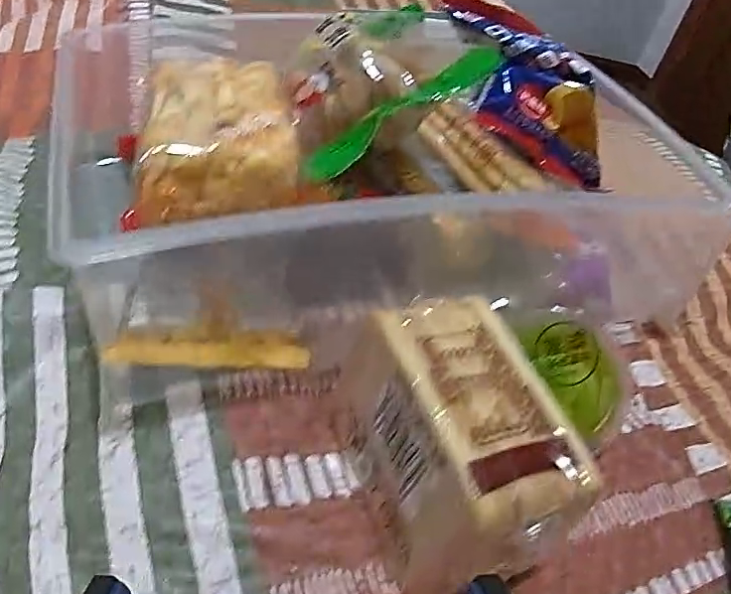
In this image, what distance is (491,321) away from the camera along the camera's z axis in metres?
0.17

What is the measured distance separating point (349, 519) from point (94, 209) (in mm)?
172

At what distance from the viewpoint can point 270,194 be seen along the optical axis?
6.76 inches

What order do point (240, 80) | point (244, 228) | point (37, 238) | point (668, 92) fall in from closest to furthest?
point (244, 228), point (240, 80), point (37, 238), point (668, 92)

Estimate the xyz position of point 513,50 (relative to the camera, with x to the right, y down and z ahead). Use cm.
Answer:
(6.7, -11.2, 25.2)

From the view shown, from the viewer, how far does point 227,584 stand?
15.0 centimetres

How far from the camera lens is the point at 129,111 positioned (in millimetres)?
271

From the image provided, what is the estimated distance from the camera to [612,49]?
211.4 cm

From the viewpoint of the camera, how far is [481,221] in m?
0.18

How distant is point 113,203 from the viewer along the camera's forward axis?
0.25 meters

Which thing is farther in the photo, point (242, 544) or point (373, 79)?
point (373, 79)

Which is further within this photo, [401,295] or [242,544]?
[401,295]

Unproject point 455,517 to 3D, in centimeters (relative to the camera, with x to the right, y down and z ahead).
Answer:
(2.2, 5.0, 13.3)

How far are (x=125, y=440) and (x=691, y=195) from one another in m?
0.25

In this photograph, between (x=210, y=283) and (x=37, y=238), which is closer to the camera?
(x=210, y=283)

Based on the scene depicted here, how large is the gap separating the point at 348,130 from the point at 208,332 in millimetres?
84

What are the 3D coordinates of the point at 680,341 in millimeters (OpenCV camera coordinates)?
(159, 15, 279)

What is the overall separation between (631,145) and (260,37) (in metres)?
0.18

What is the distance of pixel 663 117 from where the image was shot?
6.929 feet

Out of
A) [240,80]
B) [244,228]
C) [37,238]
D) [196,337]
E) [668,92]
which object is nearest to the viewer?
[244,228]

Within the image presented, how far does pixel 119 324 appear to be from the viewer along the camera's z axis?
6.25 inches

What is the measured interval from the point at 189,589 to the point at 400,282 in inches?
4.30
